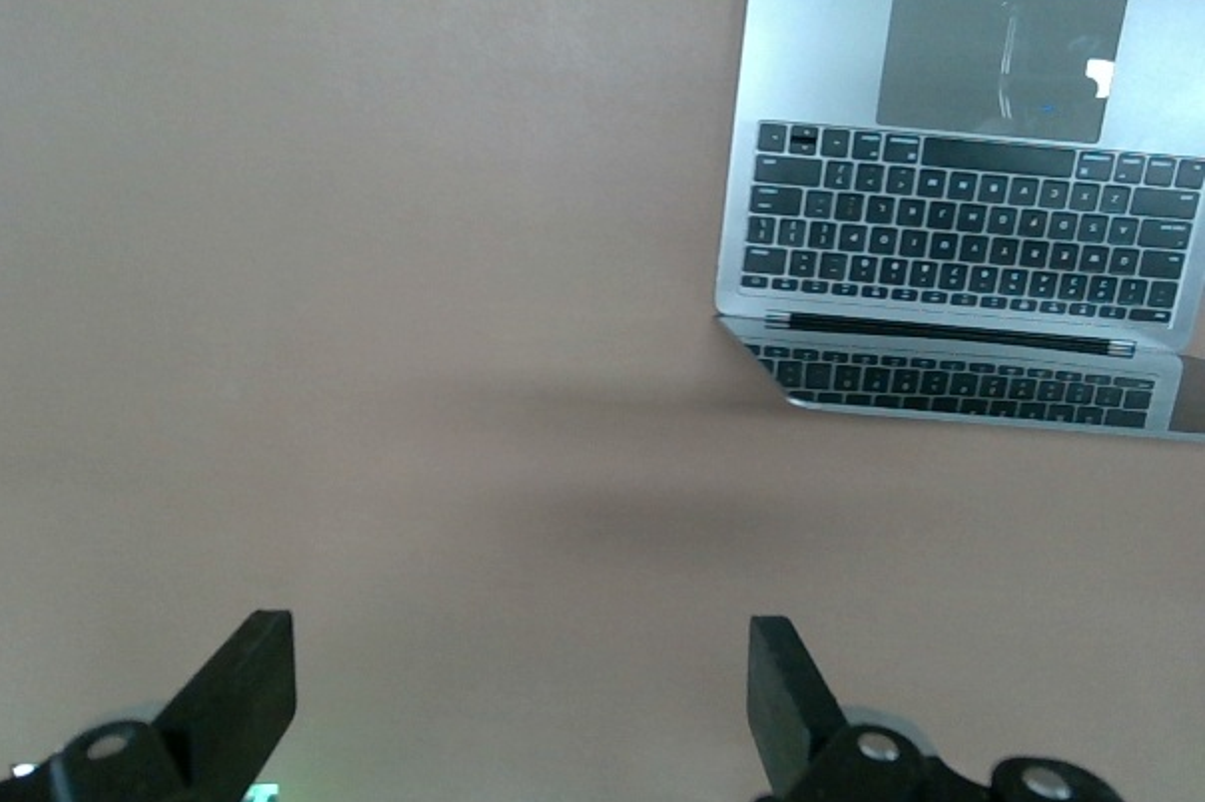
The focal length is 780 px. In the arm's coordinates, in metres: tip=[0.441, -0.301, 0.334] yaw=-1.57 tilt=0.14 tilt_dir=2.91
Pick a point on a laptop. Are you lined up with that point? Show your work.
Laptop: pixel (956, 200)
Spot straight below the gripper: (573, 316)
Gap right in the image ≈ 0.235 m
Gap up in the image ≈ 0.069 m
Image right, in the arm's axes = (cos(yaw), sin(yaw)) = (cos(-1.57), sin(-1.57)) = (0.001, -1.000)
Image up, in the arm's axes = (-sin(yaw), cos(yaw)) = (1.000, 0.001)
Move = gap right × image right + gap up × image up = 0.235 × (0.001, -1.000) + 0.069 × (1.000, 0.001) = (0.069, -0.235) m
New position = tip + move = (0.441, -0.301) + (0.069, -0.235) = (0.510, -0.536) m
Length of the move = √(0.069² + (-0.235)²) = 0.245 m
Lined up (within 0.02 m)? 0.245 ≥ 0.02, so no
